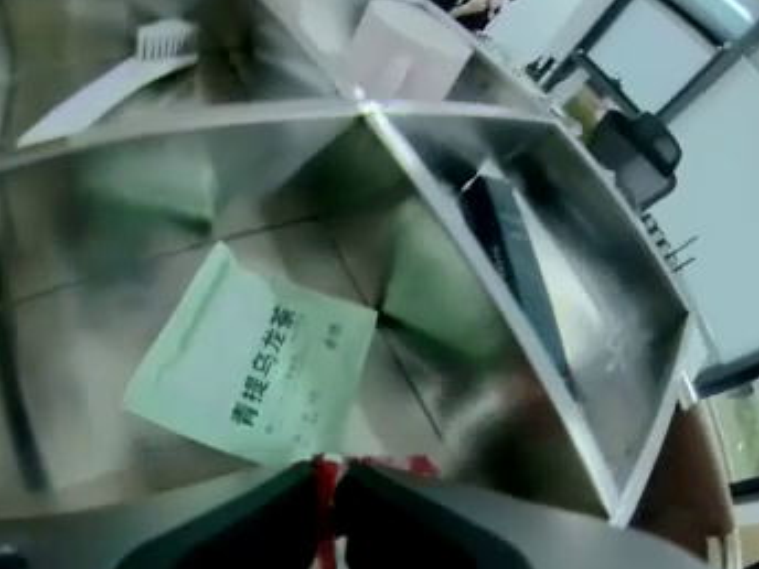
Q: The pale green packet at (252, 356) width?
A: 90 mm
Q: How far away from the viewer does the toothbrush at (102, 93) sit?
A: 167 mm
